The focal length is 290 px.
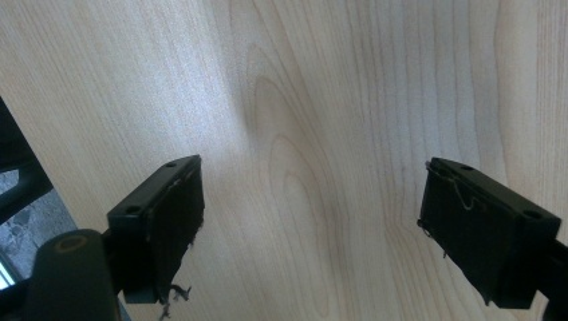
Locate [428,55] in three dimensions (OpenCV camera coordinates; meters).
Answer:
(0.070, -0.050, 0.139)

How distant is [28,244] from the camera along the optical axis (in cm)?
83.2

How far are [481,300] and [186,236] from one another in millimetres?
201

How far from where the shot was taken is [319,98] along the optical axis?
0.14 m

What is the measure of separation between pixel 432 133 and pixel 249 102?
0.10 m

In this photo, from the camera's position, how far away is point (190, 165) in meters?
0.10

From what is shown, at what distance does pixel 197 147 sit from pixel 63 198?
0.08 meters

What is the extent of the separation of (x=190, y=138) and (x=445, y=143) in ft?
0.44

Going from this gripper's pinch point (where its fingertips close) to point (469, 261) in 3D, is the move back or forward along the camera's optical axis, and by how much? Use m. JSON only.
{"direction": "back", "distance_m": 0.034}

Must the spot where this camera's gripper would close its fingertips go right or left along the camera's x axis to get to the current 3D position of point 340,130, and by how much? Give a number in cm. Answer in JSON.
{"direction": "right", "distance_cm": 2.1}

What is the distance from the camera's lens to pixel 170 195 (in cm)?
7.8

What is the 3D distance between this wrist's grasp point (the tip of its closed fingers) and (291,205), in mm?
55

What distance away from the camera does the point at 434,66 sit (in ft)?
0.46

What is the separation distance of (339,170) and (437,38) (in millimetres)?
79

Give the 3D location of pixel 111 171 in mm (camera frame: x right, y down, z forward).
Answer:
(-92, 6, 155)

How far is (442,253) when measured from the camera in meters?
0.18

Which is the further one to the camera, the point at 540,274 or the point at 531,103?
the point at 531,103

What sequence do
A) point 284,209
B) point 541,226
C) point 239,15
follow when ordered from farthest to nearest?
1. point 284,209
2. point 239,15
3. point 541,226

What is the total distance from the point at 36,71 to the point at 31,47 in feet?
0.04

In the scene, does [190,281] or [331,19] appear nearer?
[331,19]

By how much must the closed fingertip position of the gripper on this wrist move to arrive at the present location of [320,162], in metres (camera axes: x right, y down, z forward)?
(0.011, -0.005, 0.044)

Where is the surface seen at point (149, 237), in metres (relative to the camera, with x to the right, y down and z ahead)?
(-0.031, 0.018, 0.067)

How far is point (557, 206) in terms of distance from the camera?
168mm

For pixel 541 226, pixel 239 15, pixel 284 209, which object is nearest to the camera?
pixel 541 226

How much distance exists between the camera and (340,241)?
172mm

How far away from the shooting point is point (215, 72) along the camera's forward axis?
0.460 feet

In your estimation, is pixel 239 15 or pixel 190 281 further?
pixel 190 281
